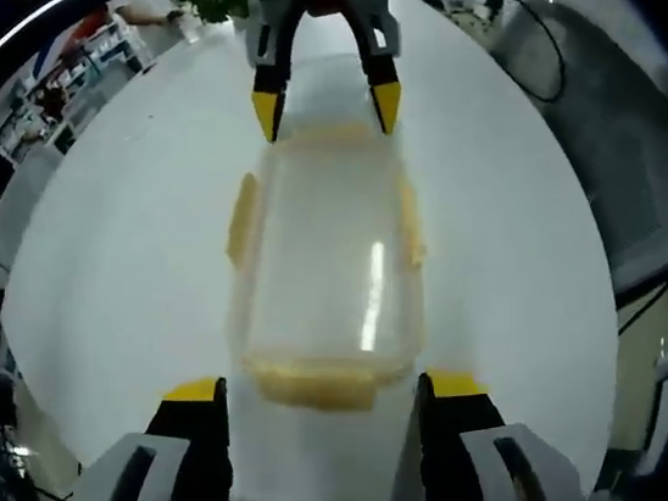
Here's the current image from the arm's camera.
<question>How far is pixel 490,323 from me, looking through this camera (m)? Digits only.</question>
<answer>0.127</answer>
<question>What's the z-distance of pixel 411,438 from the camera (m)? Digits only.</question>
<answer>0.106</answer>
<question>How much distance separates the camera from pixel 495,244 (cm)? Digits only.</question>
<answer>14.8</answer>
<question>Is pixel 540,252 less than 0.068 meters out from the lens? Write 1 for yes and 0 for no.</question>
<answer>0</answer>
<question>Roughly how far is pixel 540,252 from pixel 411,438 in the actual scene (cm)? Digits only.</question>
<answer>14.7</answer>
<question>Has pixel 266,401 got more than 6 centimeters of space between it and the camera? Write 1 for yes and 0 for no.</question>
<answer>1</answer>
